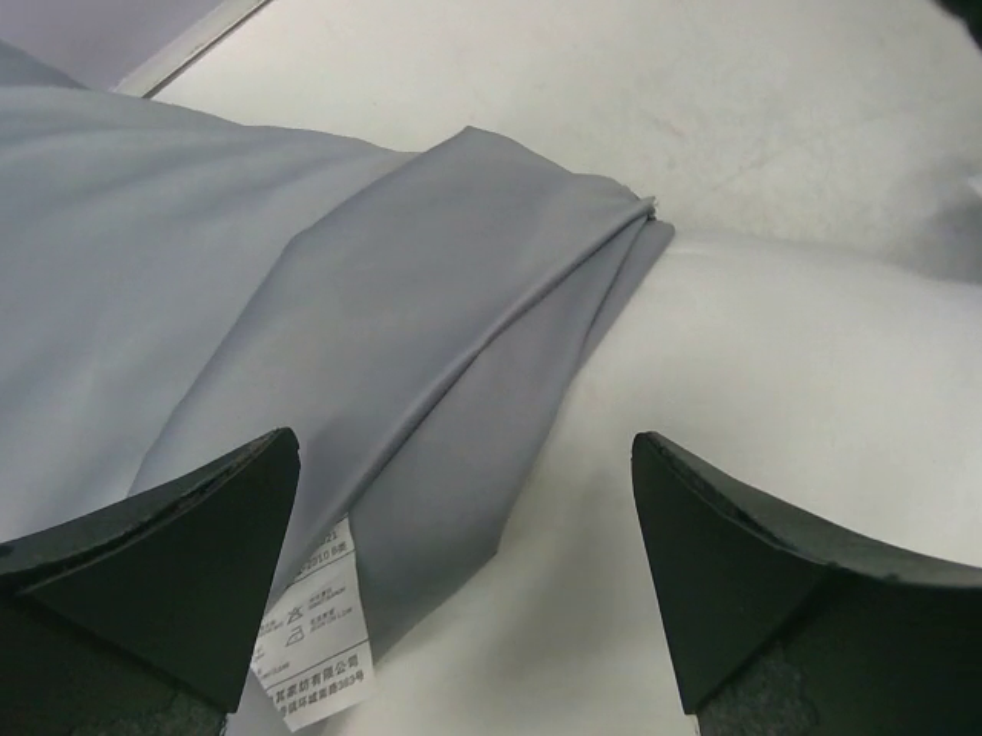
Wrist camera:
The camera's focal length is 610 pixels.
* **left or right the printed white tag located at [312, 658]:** Left.
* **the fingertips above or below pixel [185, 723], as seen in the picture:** Above.
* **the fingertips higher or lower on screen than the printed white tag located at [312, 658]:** Higher.
